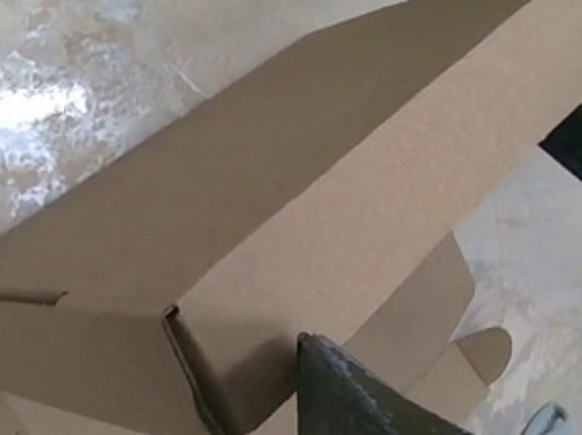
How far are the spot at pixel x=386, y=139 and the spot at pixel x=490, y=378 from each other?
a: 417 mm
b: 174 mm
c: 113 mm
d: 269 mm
d: 269 mm
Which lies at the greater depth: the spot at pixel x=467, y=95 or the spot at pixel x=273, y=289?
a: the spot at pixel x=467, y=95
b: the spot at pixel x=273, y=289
a: the spot at pixel x=467, y=95
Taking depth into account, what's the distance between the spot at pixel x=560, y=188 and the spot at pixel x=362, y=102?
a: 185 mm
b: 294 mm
b: 294 mm
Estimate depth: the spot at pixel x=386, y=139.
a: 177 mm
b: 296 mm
a: 177 mm
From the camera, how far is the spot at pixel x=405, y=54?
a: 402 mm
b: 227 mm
b: 227 mm
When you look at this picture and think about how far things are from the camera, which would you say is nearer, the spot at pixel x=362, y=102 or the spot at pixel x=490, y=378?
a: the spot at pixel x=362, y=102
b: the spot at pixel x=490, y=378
a: the spot at pixel x=362, y=102
